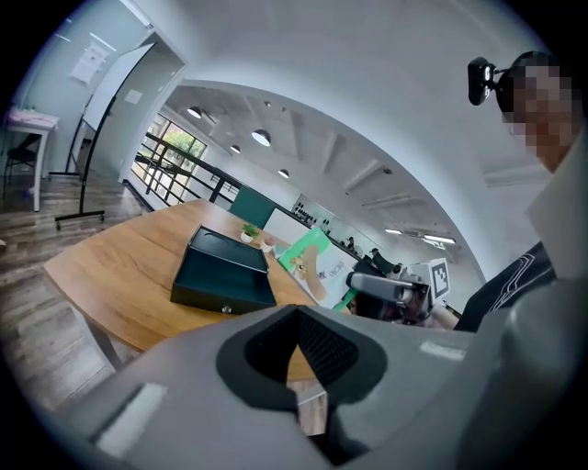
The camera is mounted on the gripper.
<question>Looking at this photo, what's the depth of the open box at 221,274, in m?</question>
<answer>approx. 0.362 m</answer>
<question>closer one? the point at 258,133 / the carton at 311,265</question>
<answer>the carton at 311,265</answer>
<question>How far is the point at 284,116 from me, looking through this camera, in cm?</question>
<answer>approx. 343.6 cm</answer>
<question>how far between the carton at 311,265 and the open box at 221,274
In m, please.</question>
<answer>approx. 0.307 m</answer>
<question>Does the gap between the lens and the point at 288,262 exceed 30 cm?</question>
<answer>no</answer>
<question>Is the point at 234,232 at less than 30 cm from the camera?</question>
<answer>no</answer>
